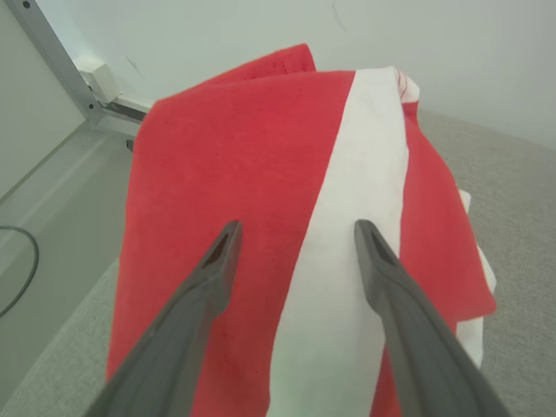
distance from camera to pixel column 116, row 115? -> Approx. 70.6 cm
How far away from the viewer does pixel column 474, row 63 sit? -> Approx. 35.5 cm
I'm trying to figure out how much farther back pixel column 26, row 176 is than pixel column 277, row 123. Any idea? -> Approx. 47.2 cm
